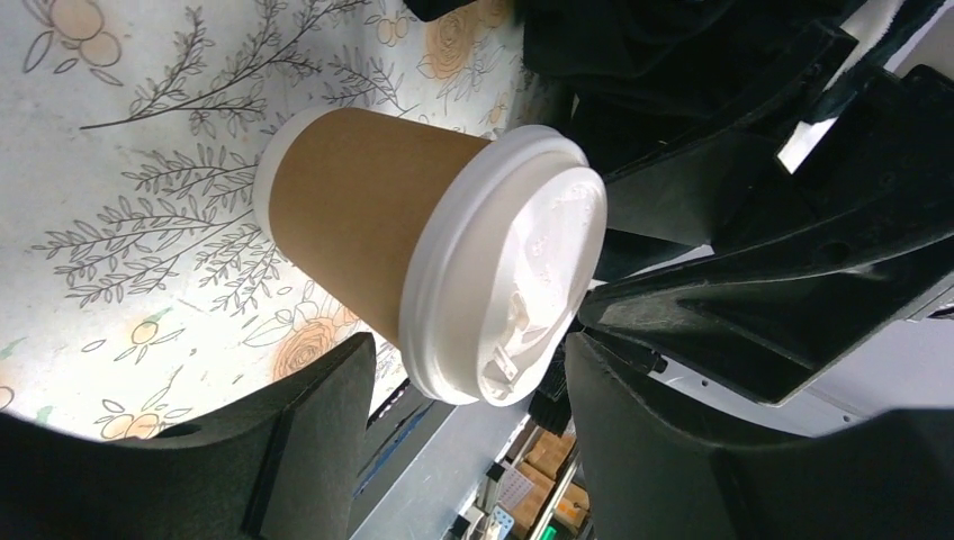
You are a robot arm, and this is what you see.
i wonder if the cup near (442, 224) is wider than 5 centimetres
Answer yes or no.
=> Yes
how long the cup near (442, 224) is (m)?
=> The estimate for the length of the cup near (442, 224) is 0.112 metres.
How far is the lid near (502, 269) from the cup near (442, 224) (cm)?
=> The 3D distance between the lid near (502, 269) and the cup near (442, 224) comes to 1.9 centimetres.
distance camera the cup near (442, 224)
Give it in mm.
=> From the lens, the cup near (442, 224) is about 122 millimetres away.
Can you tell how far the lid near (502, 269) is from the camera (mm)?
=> Relative to the camera, the lid near (502, 269) sits at a depth of 125 millimetres.
